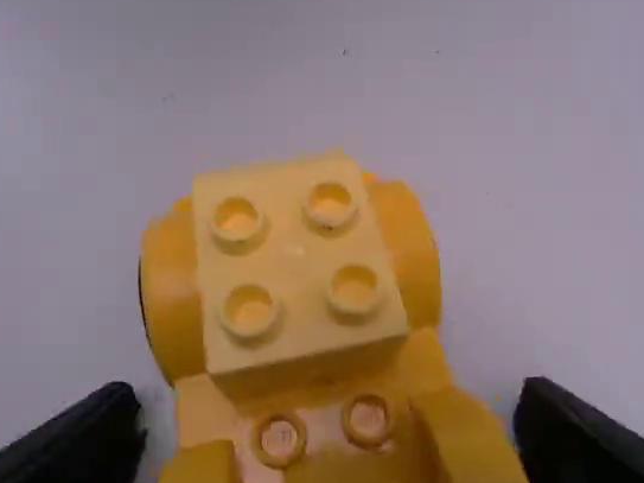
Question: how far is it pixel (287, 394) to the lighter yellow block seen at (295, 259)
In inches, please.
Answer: 0.9

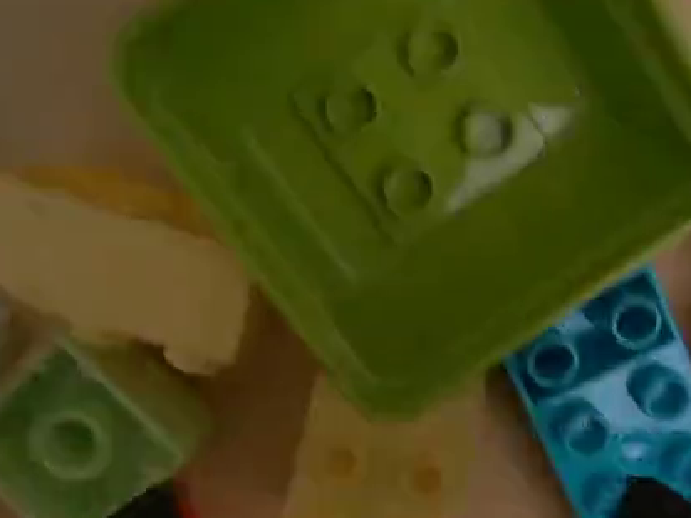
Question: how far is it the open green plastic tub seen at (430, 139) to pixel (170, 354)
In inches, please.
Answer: 2.2

